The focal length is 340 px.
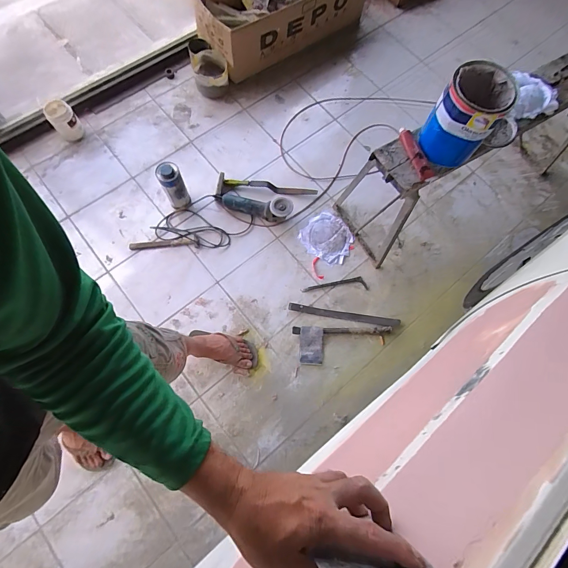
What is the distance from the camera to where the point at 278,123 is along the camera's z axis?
1666mm

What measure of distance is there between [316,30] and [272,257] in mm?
1311

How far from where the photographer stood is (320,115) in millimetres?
1716

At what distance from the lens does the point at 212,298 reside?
134.6 cm

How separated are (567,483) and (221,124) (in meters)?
1.733

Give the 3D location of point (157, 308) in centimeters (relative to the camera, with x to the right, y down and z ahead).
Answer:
(-49.1, 9.5, 131.3)

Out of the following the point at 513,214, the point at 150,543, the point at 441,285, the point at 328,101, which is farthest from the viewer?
the point at 328,101

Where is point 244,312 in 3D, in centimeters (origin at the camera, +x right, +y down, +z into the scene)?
(-15.3, 11.2, 133.2)

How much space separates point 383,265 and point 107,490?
1291mm

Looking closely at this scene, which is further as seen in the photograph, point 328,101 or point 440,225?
point 328,101

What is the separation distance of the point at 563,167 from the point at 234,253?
163.4 cm

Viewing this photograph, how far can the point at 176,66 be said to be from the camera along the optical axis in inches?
67.62

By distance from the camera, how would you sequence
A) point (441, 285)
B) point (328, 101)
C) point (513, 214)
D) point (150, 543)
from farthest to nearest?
point (328, 101) → point (513, 214) → point (441, 285) → point (150, 543)

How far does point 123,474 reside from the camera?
113.0 cm

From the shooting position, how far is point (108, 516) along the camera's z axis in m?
1.096

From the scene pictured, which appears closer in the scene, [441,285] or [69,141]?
[441,285]

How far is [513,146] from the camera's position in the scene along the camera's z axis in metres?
1.670

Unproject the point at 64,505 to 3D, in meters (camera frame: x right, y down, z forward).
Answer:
(-0.701, 0.708, 1.083)

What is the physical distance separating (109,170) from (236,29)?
945mm

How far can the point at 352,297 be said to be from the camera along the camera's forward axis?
53.87 inches

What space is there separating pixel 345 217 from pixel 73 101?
1397 millimetres

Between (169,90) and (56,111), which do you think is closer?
(56,111)

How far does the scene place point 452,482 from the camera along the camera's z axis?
0.415 metres
